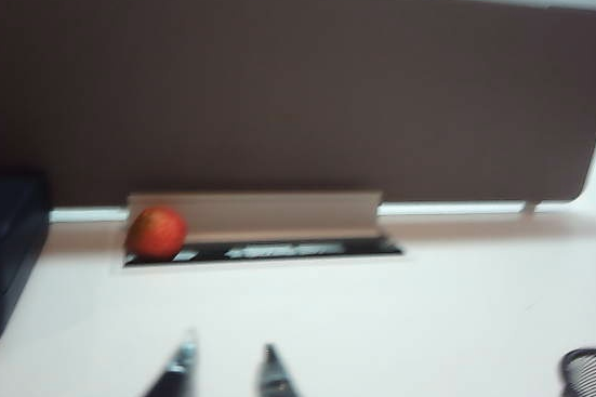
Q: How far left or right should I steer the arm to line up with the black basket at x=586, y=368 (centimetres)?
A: Right by 21.6 centimetres.
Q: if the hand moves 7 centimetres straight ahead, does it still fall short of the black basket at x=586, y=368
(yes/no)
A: Yes.
